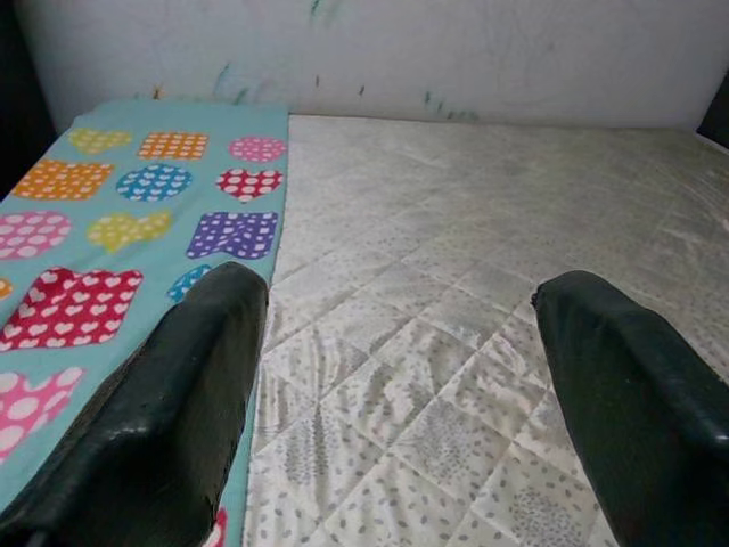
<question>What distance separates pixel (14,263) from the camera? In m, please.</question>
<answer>0.658 meters</answer>
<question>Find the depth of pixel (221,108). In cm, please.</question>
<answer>119.6 centimeters</answer>
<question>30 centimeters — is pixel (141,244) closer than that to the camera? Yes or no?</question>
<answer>No</answer>
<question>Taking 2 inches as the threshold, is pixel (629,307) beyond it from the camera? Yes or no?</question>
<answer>Yes</answer>
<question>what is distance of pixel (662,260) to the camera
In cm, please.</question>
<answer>84.0 centimeters</answer>
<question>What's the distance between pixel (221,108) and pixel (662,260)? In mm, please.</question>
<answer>1061 millimeters</answer>
